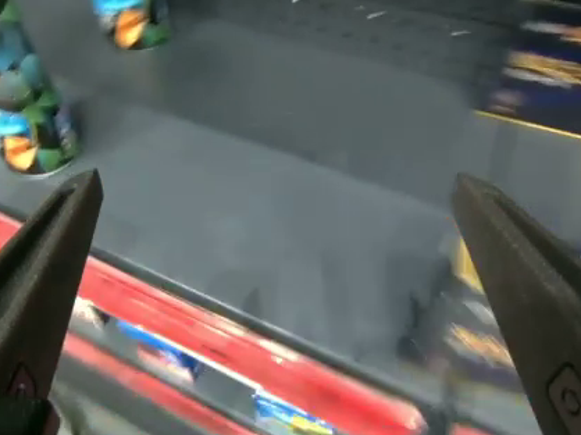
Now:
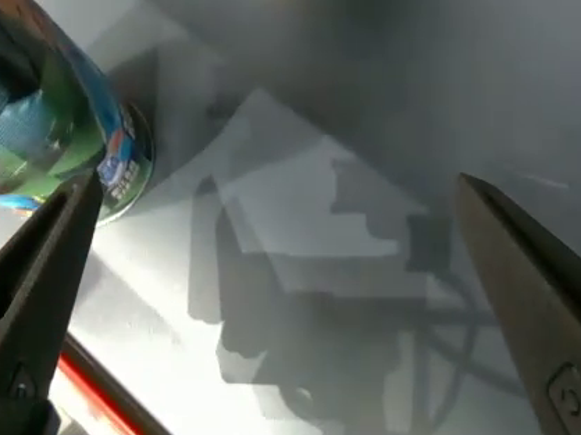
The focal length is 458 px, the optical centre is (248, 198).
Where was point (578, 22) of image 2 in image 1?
[288, 36]
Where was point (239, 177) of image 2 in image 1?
[126, 131]
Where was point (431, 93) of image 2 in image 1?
[222, 76]
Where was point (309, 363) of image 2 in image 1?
[177, 201]
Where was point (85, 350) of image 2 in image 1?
hidden
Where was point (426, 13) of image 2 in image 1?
[214, 46]
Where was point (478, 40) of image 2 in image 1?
[242, 51]
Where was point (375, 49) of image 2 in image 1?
[191, 64]
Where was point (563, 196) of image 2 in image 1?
[295, 103]
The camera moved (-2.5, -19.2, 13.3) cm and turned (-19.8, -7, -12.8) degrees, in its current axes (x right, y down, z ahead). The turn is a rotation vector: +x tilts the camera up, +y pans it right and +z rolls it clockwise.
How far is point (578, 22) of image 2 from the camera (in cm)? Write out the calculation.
Same point in image 1: (288, 36)
Lens distortion: small
Without the rotation = (288, 36) rotated by (19.8, 7, 12.8) degrees = (425, -158)
Shift in y = -158 − 22 = -180 px
Pixels from centre = -158 − 198 = -356 px
Depth = (focal length × move down − pixels from centre × move ahead) / shift = (458 × (-19.2) − (-356) × 13.3) / (-180) = (-8793.6 − (-4734.8)) / (-180) = -4058.8 / (-180) = 22.5 cm
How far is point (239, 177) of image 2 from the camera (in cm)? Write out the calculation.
Same point in image 1: (126, 131)
Lens distortion: small
Without the rotation = (126, 131) rotated by (19.8, 7, 12.8) degrees = (211, -65)
Shift in y = -65 − 177 = -242 px
Pixels from centre = -65 − 198 = -263 px
Depth = (focal length × move down − pixels from centre × move ahead) / shift = (458 × (-19.2) − (-263) × 13.3) / (-242) = (-8793.6 − (-3497.9)) / (-242) = -5295.7 / (-242) = 21.9 cm
